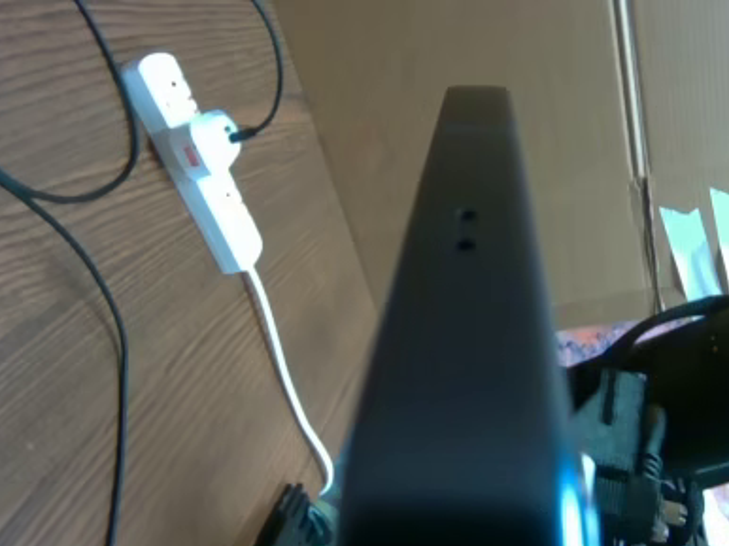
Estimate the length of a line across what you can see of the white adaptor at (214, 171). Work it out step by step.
Real size ≈ 20.2 cm
Endpoints: (152, 56), (259, 255)
Size in pixels = √((259 - 152)² + (255 - 56)²) = 226 px
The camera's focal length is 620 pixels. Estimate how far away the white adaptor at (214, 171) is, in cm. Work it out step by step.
Depth = focal length × real size / size in pixels = 620 × 20.2 / 226 = 55.4 cm
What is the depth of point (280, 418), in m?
0.682
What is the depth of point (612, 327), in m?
0.968
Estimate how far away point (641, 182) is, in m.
0.854
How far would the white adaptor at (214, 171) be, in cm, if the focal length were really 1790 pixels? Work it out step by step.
Depth = focal length × real size / size in pixels = 1790 × 20.2 / 226 = 160.0 cm
